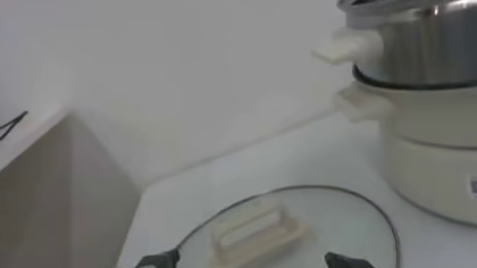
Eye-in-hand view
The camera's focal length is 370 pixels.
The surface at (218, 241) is 6 cm above the table.
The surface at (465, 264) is 0 cm above the table.
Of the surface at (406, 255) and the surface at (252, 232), the surface at (252, 232) is higher.
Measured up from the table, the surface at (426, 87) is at 15 cm.
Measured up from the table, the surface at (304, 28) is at 16 cm.
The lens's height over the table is 28 cm.
